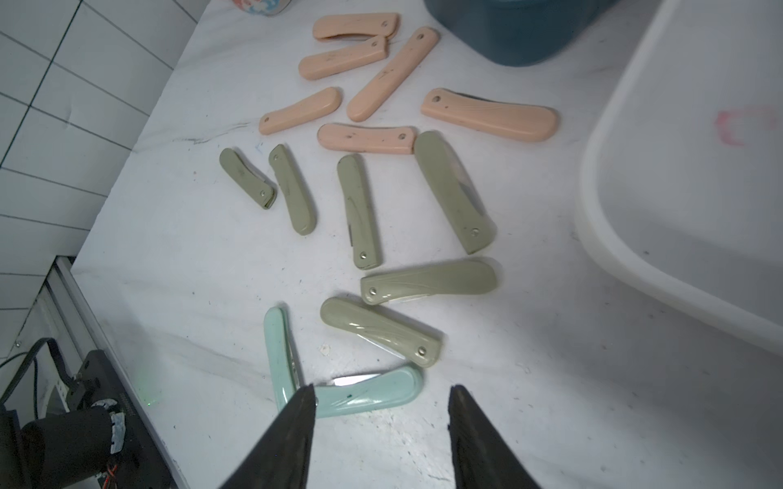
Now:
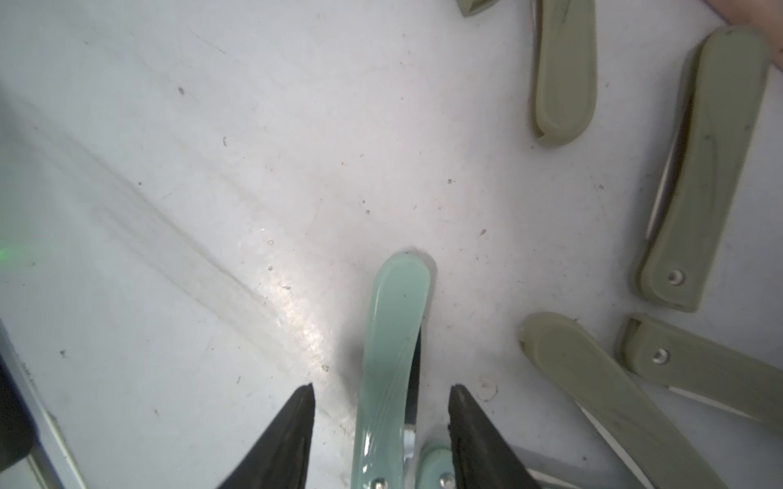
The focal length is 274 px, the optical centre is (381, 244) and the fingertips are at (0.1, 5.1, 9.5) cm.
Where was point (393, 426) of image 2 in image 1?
[287, 385]
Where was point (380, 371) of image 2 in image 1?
[274, 362]
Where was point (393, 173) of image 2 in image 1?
[263, 278]
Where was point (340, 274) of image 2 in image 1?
[258, 330]
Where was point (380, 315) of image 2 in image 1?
[268, 338]
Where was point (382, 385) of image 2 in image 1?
[276, 368]
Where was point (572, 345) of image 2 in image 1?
[336, 307]
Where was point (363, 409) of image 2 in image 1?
[274, 384]
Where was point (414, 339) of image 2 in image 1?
[283, 341]
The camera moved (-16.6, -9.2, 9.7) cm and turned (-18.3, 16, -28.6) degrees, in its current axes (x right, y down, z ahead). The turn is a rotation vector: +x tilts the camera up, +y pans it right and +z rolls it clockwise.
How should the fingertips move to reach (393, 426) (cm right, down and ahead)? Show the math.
In image 1: (287, 385)
Lens distortion: small
Corrected for the turn = (287, 385) rotated by (18.3, -16, 28.6) degrees = (162, 220)
Shift in x = 162 − 393 = -231 px
Pixels from centre = 162 − 381 = -219 px
Depth = (focal length × move right − pixels from centre × move ahead) ÷ shift = (274 × (-16.6) − (-219) × 9.7) ÷ (-231) = (-4548.4 − (-2124.3)) ÷ (-231) = -2424.1 ÷ (-231) = 10.5 cm
Right of the camera ≈ 0.5 cm
Down from the camera ≈ 6.5 cm
From the fingertips = (right, down, depth) − fingertips = (0.5, 6.5, 10.5) − (0.1, 5.1, 9.5) = (0.4, 1.4, 1.0) cm
If I closed now, would that point be between the fingertips? maybe
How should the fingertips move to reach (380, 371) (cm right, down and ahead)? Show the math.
In image 1: (274, 362)
Lens distortion: small
Corrected for the turn = (274, 362) rotated by (18.3, -16, 28.6) degrees = (154, 191)
Shift in x = 154 − 380 = -226 px
Pixels from centre = 154 − 381 = -227 px
Depth = (focal length × move right − pixels from centre × move ahead) ÷ shift = (274 × (-16.6) − (-227) × 9.7) ÷ (-226) = (-4548.4 − (-2201.9)) ÷ (-226) = -2346.5 ÷ (-226) = 10.4 cm
Right of the camera ≈ 0.0 cm
Down from the camera ≈ 4.5 cm
From the fingertips = (right, down, depth) − fingertips = (0.0, 4.5, 10.4) − (0.1, 5.1, 9.5) = (-0.1, -0.6, 0.9) cm
If I closed now, would that point be between the fingertips? maybe
